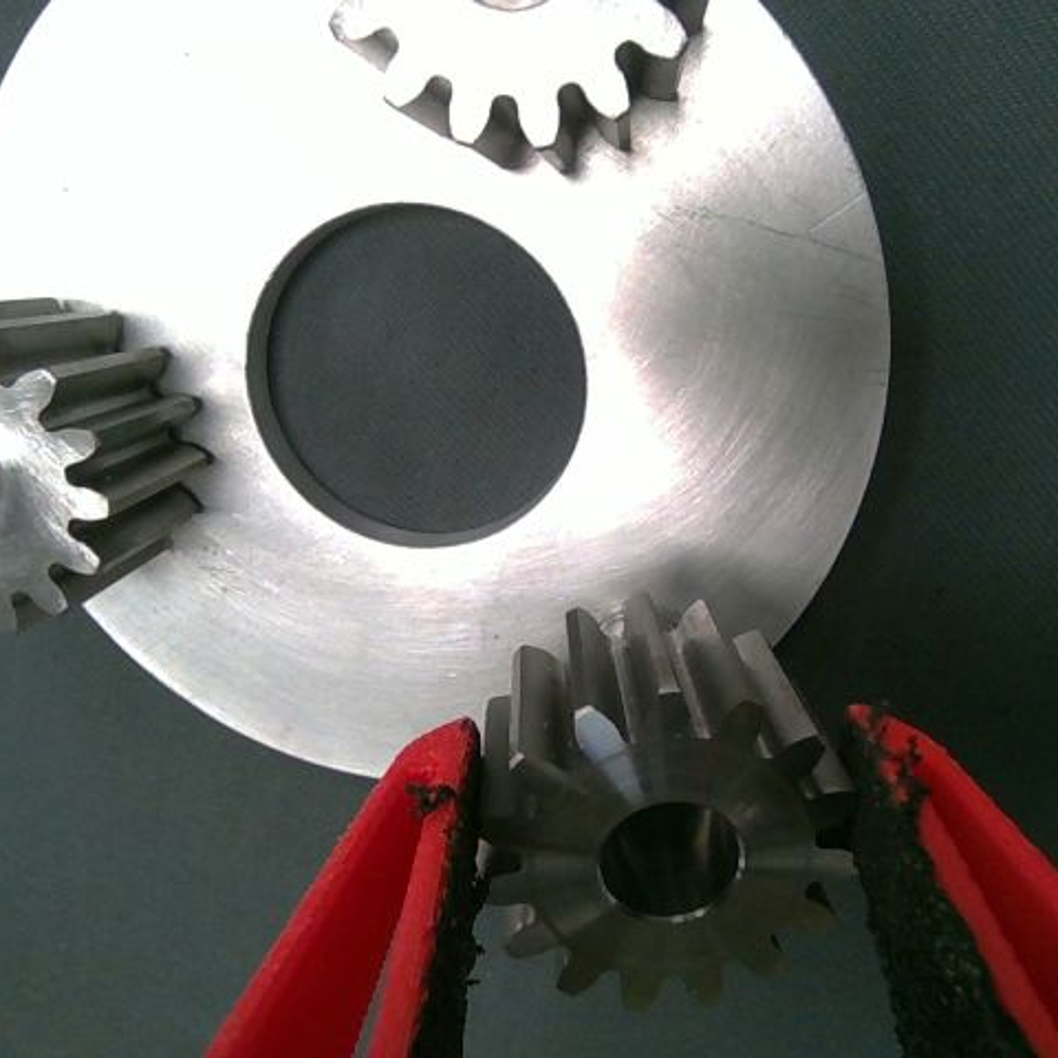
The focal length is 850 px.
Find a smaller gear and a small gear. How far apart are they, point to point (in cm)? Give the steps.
Smaller gear: at (527, 71), depth ≈ 8.8 cm
Small gear: at (664, 787), depth ≈ 8.4 cm
Difference across the image ≈ 7.5 cm
Depth difference = 8.8 − 8.4 = 0.4 cm
Straight-line distance = √(difference across the image² + depth difference²) = √(7.5² + 0.4²) = 7.5 cm
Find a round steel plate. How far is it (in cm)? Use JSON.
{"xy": [170, 144], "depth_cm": 11.5}
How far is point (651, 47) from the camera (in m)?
0.087
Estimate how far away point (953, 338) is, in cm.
12.7
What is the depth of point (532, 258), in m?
0.124
